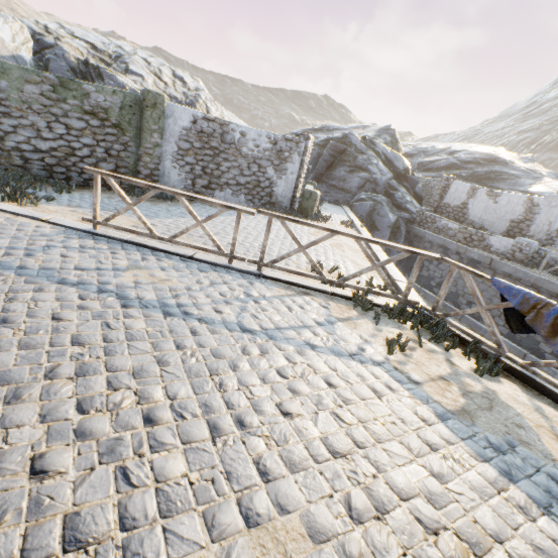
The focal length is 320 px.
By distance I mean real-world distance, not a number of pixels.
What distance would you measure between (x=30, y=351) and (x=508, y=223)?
1937cm

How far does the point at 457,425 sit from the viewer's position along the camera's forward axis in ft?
12.0

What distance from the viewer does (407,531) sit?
7.85 ft

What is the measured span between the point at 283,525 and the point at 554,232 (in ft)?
60.1

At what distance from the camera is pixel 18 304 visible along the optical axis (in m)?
3.72

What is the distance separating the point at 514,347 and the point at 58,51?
68.9 ft

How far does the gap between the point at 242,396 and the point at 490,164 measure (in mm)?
33403

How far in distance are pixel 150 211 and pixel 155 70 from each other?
13.5 meters

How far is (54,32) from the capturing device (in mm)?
15295

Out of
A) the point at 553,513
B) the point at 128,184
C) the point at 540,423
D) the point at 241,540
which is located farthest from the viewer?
the point at 128,184

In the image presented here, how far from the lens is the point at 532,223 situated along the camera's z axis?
50.4 ft

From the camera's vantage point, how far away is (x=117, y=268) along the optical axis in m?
5.22

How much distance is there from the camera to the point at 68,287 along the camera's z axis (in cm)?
434

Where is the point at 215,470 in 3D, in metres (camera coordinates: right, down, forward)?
(-0.49, 1.46, 2.44)

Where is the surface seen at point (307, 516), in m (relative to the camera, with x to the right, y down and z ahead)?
(0.20, 1.69, 2.30)

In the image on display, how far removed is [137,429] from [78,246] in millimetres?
4342

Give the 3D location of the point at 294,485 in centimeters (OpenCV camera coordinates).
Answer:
(11, 159, 249)

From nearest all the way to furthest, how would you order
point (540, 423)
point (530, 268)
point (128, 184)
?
1. point (540, 423)
2. point (128, 184)
3. point (530, 268)

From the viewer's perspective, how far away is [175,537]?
1.97 meters

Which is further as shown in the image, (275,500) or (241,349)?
(241,349)

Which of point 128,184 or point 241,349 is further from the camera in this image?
point 128,184

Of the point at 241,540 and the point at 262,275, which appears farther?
the point at 262,275

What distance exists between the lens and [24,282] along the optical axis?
4187 millimetres
